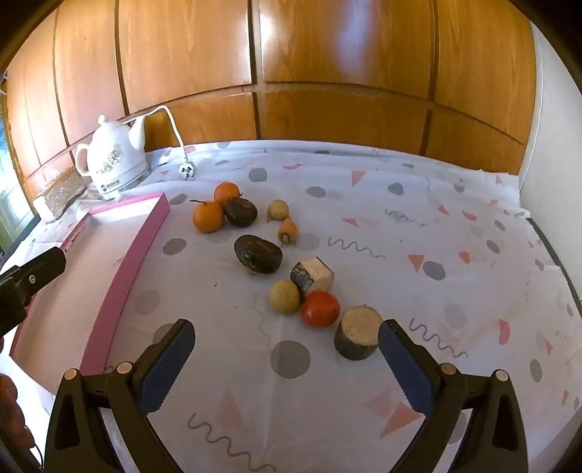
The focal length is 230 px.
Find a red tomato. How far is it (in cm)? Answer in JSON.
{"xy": [320, 311], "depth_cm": 16.7}
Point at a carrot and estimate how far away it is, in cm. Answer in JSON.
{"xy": [287, 230], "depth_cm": 24.1}
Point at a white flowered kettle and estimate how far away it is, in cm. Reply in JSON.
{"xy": [116, 161], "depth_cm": 34.5}
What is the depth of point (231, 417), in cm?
12.0
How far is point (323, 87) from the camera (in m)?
0.365
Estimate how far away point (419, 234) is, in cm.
25.9
